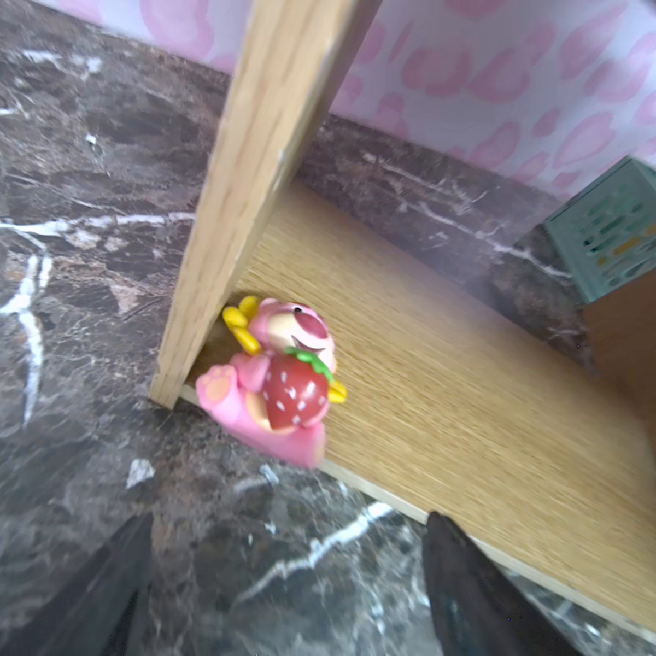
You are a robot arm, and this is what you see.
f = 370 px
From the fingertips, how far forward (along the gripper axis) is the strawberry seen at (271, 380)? Still 3.2 centimeters.
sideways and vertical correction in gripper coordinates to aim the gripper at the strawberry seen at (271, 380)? Go 0.6 centimeters to the left and 2.3 centimeters up.
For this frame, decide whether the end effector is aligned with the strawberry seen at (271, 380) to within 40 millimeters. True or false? true
